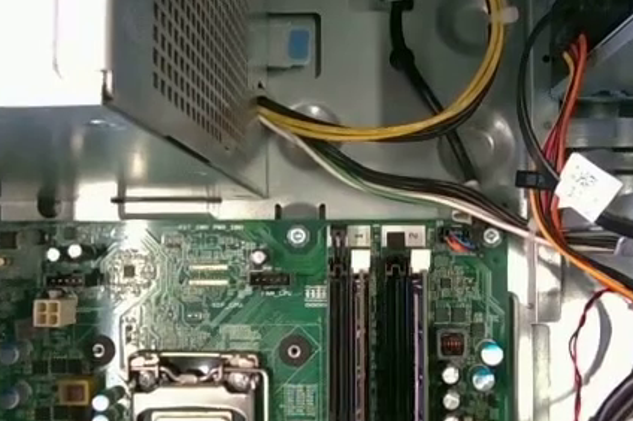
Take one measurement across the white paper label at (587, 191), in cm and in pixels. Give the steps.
Real size ≈ 1.3 cm
Opposite edges: (561, 174), (607, 204)
Size in the image = √((607 - 561)² + (204 - 174)²) = 55 px
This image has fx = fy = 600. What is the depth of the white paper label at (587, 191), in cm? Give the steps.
Depth = focal length · real size / size in the image = 600 · 1.3 / 55 = 14.2 cm
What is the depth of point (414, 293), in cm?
21.2
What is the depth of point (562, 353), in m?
0.23
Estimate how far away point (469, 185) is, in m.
0.23
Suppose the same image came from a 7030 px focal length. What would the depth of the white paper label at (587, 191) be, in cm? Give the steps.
Depth = focal length · real size / size in the image = 7030 · 1.3 / 55 = 166.2 cm
